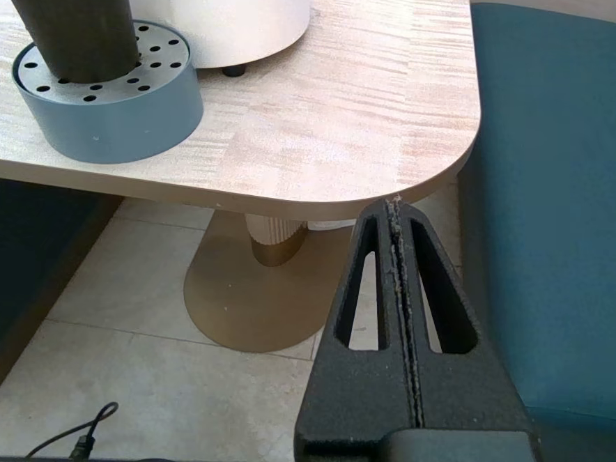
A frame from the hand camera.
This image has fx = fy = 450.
Any idea how far point x=40, y=214 is from the cup seen at x=76, y=25?
(a) 81.3 centimetres (b) 163.6 centimetres (c) 329.0 centimetres (d) 661.8 centimetres
Answer:
a
For this image, determine the depth of the cup seen at x=76, y=25.
(a) 42.3 centimetres (b) 13.6 centimetres (c) 29.0 centimetres (d) 19.8 centimetres
Answer:
c
What is the depth value of the floor tiles seen at x=131, y=373?
(a) 51.0 centimetres (b) 26.2 centimetres (c) 99.3 centimetres (d) 13.4 centimetres
Answer:
c
